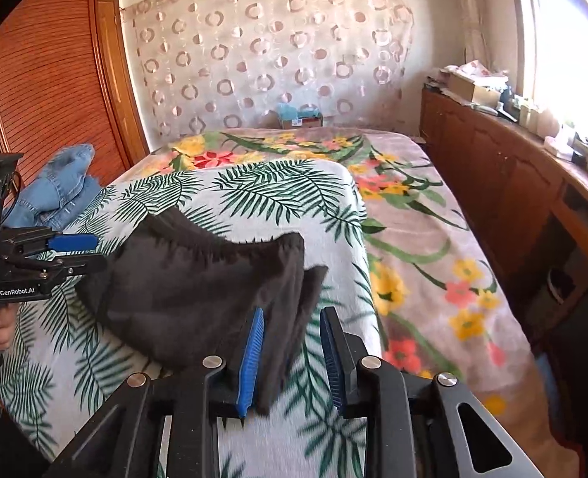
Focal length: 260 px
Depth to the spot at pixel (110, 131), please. 98.6 centimetres
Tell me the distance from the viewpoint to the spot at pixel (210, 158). 111.5 centimetres
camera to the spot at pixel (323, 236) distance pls 24.7 centimetres
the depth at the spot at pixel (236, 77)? 165.4 centimetres
